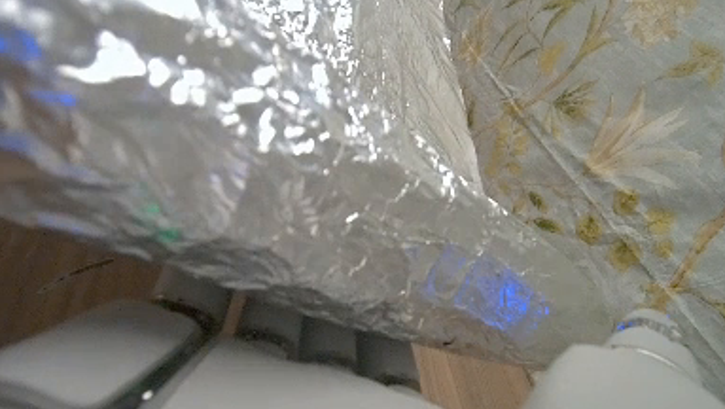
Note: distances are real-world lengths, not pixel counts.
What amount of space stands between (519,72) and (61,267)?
1.993 feet

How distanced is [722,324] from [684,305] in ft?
0.103

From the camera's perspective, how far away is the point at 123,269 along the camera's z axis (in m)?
0.208

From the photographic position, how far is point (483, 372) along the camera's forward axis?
0.413m

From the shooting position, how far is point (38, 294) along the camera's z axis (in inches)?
6.86

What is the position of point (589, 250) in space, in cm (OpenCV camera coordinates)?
(25.6, 5.0, 46.8)

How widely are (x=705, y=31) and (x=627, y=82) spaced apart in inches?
2.96

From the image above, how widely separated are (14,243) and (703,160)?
536mm

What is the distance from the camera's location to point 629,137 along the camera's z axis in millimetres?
475

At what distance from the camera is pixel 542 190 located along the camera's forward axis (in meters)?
0.543

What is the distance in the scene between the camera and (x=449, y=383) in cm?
35.3

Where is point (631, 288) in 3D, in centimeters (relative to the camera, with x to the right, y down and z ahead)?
(27.7, 8.1, 42.2)

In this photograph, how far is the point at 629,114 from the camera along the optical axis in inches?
19.03

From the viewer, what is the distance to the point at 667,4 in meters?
0.491
